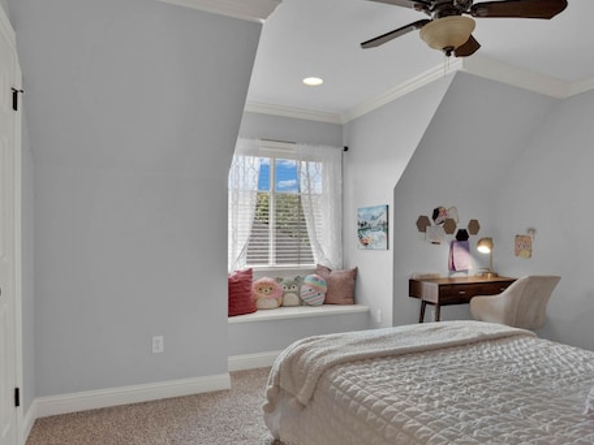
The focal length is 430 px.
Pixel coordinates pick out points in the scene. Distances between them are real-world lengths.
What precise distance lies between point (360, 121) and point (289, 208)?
117 centimetres

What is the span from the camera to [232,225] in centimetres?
424

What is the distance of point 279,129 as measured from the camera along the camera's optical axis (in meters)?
4.49

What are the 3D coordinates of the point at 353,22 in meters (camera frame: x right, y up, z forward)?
(0.35, 1.23, 2.68)

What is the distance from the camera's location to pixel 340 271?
4.57 metres

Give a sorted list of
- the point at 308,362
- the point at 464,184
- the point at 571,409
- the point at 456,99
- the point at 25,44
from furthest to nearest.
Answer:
the point at 464,184
the point at 456,99
the point at 25,44
the point at 308,362
the point at 571,409

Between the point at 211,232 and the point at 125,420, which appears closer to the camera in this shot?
the point at 125,420

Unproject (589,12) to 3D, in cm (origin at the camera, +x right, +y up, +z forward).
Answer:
(175, 126, 249)

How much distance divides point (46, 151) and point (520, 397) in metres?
2.96

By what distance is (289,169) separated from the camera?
4.58 m

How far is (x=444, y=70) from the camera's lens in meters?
3.34

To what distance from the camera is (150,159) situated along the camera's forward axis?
10.2ft

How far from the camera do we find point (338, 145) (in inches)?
188

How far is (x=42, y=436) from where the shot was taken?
8.43 feet

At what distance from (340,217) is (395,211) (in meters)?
0.82

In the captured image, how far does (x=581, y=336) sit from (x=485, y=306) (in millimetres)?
898

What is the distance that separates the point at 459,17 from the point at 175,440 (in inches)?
105

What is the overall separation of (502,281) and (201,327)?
112 inches

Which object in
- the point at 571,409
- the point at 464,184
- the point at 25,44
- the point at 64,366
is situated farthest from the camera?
the point at 464,184

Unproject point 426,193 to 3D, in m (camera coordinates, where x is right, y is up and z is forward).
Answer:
(1.30, 0.29, 4.22)

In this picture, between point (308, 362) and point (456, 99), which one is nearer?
point (308, 362)

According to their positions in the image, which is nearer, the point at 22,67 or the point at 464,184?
the point at 22,67

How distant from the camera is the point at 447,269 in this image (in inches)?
171
